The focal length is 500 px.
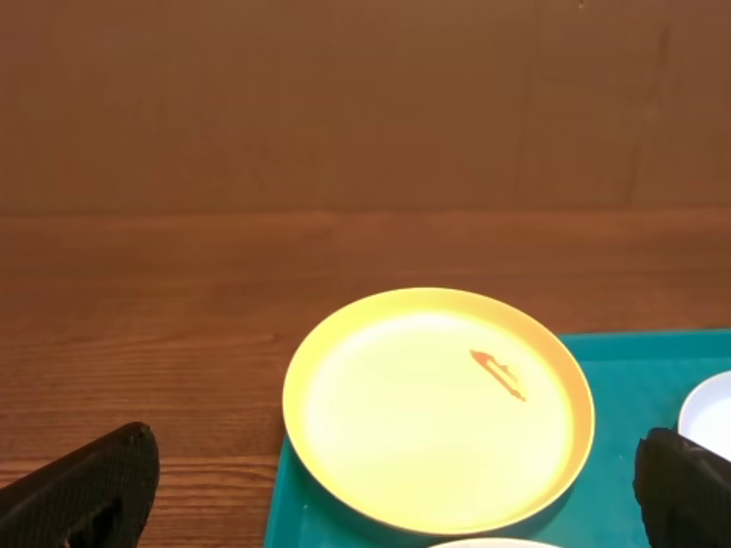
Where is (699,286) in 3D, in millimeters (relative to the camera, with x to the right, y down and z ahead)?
(311, 12, 437)

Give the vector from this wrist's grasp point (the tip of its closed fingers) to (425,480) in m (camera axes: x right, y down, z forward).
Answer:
(0.028, 0.080, 0.175)

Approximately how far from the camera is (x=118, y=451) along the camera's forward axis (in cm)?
8.5

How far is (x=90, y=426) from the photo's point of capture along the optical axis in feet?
1.061

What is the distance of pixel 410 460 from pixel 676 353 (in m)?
0.223

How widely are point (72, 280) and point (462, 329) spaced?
0.373 meters

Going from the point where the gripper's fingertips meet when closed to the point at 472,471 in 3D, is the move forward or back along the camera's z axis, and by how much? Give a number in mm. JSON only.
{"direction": "forward", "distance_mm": 178}

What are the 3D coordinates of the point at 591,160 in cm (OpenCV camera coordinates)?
(27.5, -13.8, 58.4)

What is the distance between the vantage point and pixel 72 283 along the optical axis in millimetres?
480

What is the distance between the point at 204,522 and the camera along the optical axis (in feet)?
0.859

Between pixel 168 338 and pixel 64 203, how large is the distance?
0.340 m

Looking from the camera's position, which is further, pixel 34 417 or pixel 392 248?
pixel 392 248

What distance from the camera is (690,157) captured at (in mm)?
578

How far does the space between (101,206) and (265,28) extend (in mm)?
299

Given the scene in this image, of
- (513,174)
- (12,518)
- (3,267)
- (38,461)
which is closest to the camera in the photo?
(12,518)

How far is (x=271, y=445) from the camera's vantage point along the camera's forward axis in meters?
0.304

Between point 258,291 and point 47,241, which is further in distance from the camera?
point 47,241

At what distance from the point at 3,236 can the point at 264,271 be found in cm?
32.0

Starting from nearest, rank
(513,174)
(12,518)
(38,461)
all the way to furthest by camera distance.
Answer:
(12,518), (38,461), (513,174)

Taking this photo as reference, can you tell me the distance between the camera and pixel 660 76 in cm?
53.6

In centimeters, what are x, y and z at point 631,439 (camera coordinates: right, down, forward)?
(16.3, 10.1, 29.1)

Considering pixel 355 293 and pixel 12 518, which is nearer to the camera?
pixel 12 518

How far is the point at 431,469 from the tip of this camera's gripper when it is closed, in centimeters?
19.8

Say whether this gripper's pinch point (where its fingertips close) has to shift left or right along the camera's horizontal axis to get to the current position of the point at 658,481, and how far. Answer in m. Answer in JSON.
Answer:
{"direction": "right", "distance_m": 0.047}

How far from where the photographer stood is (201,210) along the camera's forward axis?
62.0cm

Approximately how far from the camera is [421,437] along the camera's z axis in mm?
294

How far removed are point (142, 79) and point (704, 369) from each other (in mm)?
604
